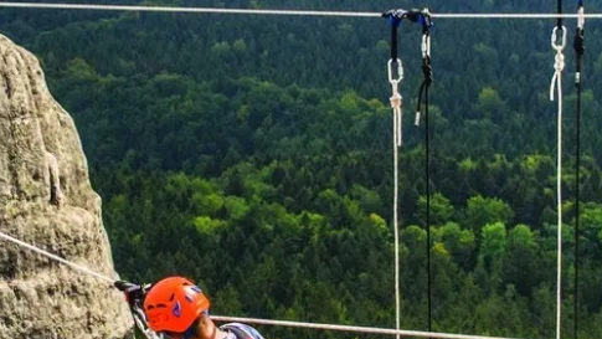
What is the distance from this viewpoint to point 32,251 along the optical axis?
1747 cm

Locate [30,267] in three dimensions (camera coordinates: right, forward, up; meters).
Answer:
(-2.71, 17.39, -0.98)

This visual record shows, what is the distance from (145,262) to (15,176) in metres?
57.3

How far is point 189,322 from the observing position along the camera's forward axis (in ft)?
44.9

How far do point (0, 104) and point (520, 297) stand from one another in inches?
2518

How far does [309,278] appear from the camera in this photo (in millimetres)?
74870

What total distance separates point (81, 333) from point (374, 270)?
58.9m

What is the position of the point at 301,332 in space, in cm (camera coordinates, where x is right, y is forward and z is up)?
(0, 6811, -638)

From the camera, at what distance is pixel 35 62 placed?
59.1 feet

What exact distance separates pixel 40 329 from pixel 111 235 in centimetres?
6131

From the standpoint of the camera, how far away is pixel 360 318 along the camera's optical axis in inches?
2768

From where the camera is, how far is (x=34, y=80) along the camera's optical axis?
17.9 meters

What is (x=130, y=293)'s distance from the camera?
14.6 m

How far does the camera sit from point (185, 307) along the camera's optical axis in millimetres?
13649

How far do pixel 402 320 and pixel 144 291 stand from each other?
64663 millimetres

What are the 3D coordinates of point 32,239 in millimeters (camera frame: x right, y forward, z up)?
(-2692, 17477, -698)

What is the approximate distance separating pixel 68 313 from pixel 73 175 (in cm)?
153

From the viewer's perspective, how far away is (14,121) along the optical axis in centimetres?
1732
